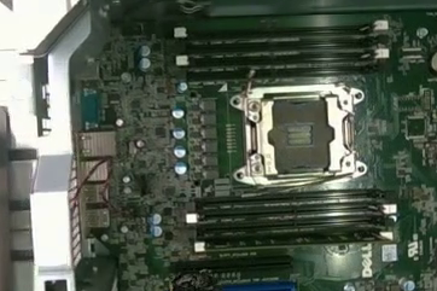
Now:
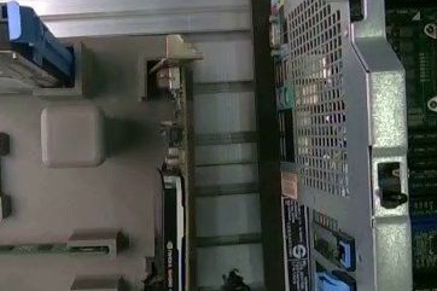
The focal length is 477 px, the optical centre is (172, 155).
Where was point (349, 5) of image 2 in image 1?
[37, 119]
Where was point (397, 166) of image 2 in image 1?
[64, 283]
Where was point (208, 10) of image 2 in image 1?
hidden
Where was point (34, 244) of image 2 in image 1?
out of view
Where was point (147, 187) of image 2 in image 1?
out of view
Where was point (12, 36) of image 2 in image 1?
out of view
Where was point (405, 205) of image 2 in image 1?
out of view
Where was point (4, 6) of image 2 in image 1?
out of view
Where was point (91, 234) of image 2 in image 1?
out of view
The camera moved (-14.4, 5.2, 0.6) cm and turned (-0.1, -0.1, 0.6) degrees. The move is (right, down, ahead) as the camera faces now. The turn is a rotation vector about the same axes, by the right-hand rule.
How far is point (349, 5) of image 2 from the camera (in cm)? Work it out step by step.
Same point in image 1: (37, 119)
Lens distortion: small
Corrected for the turn = (37, 119) rotated by (0.1, 0.1, -0.6) degrees = (38, 120)
Disparity in x = 38 − 349 = -311 px
Pixels from centre = 38 − 172 = -134 px
Depth = (focal length × move right − pixels from centre × move ahead) ÷ disparity = (477 × (-14.4) − (-134) × 0.6) ÷ (-311) = (-6868.8 − (-80.4)) ÷ (-311) = -6788.4 ÷ (-311) = 21.8 cm
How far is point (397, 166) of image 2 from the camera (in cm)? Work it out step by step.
Same point in image 1: (64, 283)
Lens distortion: small
Corrected for the turn = (64, 283) rotated by (0.1, 0.1, -0.6) degrees = (66, 283)
Disparity in x = 66 − 397 = -331 px
Pixels from centre = 66 − 172 = -106 px
Depth = (focal length × move right − pixels from centre × move ahead) ÷ disparity = (477 × (-14.4) − (-106) × 0.6) ÷ (-331) = (-6868.8 − (-63.6)) ÷ (-331) = -6805.2 ÷ (-331) = 20.6 cm
